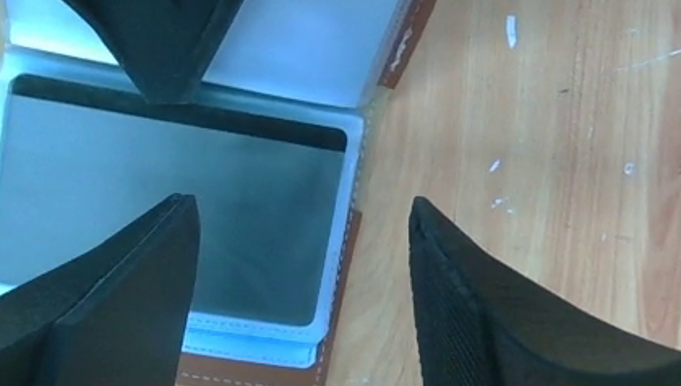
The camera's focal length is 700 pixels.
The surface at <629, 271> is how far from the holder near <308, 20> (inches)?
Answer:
Best guess: 4.9 inches.
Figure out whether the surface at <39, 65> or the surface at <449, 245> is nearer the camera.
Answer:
Closer: the surface at <449, 245>
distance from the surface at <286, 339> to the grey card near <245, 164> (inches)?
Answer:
I get 1.9 inches.
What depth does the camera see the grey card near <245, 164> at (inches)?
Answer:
Around 7.0 inches.
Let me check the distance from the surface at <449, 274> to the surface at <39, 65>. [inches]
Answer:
4.8 inches or so.
